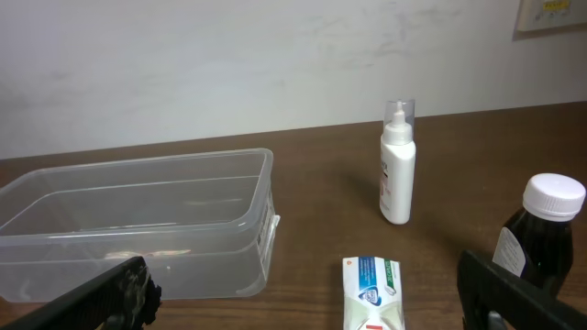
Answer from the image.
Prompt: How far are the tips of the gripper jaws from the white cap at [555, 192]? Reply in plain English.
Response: Approximately 198 millimeters.

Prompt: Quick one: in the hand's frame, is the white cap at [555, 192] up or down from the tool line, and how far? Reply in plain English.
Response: It's 25 millimeters down.

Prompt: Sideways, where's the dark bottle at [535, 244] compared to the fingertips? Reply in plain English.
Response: Maybe 174 millimeters right.

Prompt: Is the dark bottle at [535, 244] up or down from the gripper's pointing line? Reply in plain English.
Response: Shift down.

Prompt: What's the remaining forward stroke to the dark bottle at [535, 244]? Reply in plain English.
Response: 97 millimeters along the approach axis.

